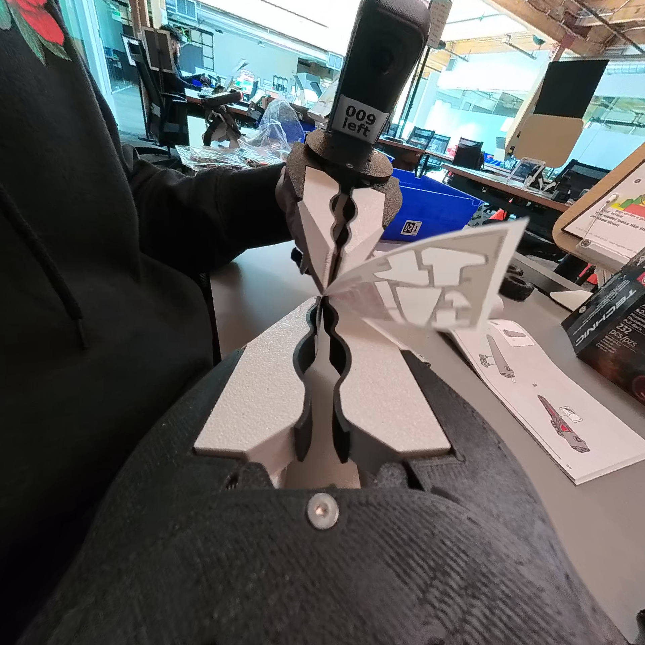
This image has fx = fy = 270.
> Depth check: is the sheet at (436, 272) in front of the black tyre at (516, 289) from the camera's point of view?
yes
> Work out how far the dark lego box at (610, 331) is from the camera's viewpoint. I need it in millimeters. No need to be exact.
~322 millimeters
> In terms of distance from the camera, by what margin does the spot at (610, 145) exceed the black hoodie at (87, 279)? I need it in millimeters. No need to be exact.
~4015 millimeters
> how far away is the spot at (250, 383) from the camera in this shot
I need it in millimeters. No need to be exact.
~81 millimeters
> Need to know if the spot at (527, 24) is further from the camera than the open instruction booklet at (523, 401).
yes
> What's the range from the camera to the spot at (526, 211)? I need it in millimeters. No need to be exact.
~1682 millimeters
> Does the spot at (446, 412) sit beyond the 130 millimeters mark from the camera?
no
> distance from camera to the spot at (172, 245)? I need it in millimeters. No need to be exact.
~292 millimeters
